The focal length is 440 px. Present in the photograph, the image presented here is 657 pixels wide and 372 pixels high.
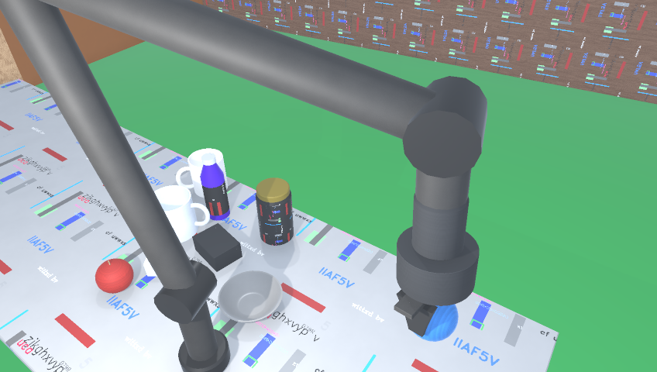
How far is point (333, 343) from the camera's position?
30.87 inches

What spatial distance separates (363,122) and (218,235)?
2.096ft

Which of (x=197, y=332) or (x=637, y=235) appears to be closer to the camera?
(x=197, y=332)

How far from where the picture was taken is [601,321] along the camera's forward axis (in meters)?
1.740

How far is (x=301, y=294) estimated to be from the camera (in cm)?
86.9

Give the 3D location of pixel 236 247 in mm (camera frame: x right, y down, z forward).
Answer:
(-190, 128, 921)

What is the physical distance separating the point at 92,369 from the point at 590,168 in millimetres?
2667

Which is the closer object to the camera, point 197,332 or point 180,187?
point 197,332

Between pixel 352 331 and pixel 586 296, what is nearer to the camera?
pixel 352 331

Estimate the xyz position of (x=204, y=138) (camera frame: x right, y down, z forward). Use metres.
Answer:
(-0.780, -0.301, 2.806)

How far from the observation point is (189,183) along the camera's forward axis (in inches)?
45.38

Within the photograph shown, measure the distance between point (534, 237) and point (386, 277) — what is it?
148.1 centimetres

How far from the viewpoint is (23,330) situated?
2.632ft

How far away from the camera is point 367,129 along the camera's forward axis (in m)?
2.899

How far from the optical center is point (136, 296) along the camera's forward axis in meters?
0.864

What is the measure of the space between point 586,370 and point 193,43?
176.0 cm

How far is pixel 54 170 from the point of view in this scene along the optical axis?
1.193m
